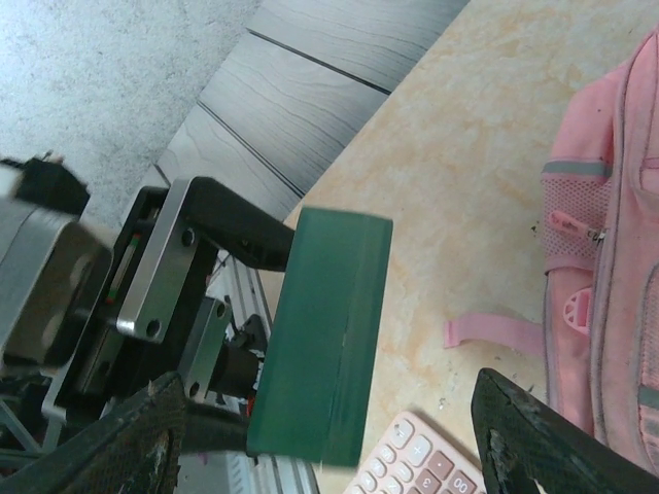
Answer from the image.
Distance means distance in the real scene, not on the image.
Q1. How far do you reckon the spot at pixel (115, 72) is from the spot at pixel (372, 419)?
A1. Roughly 56.6cm.

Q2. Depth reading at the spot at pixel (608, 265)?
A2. 25.4cm from the camera.

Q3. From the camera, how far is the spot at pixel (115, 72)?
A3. Roughly 56.3cm from the viewpoint.

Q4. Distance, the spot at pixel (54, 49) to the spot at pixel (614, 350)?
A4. Somewhere around 69.6cm.

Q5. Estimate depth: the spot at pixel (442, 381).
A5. About 35.5cm from the camera.

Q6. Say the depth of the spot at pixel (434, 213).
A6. Close to 45.1cm.

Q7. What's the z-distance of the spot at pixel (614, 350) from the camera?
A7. I'd say 23.4cm.

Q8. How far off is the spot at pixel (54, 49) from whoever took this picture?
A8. I'd say 53.4cm.

